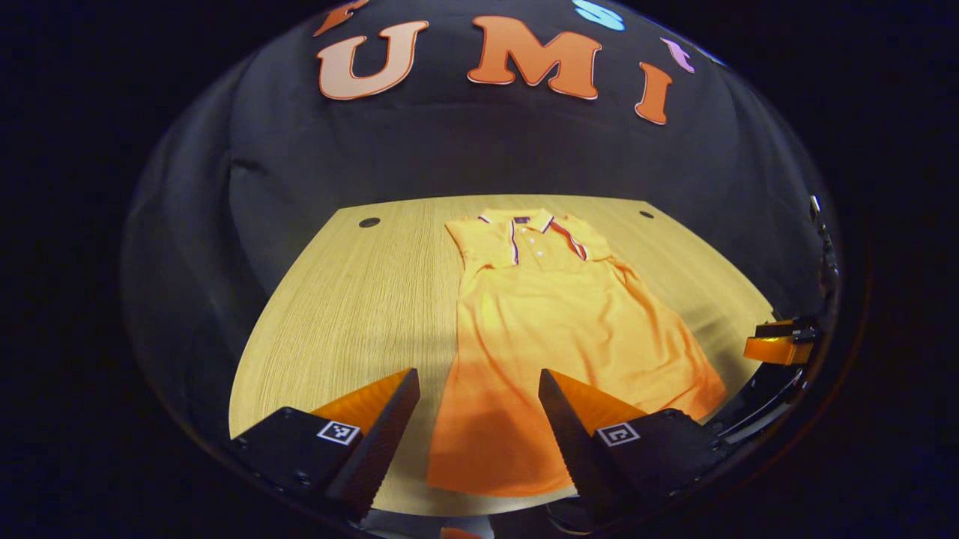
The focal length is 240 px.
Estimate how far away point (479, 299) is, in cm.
33.7
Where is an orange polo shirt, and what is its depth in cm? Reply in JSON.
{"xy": [560, 313], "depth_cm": 31.8}
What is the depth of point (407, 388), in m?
0.120
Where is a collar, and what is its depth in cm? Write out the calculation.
Pixel: (494, 215)
Opposite edges: (485, 209), (551, 222)
Apparent span = sqrt((551 - 485)^2 + (222 - 209)^2) = 67 px
Real span ≈ 15.9 cm
Depth = focal length * real span / apparent span = 240 * 15.9 / 67 = 57.0 cm
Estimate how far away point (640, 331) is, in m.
0.280
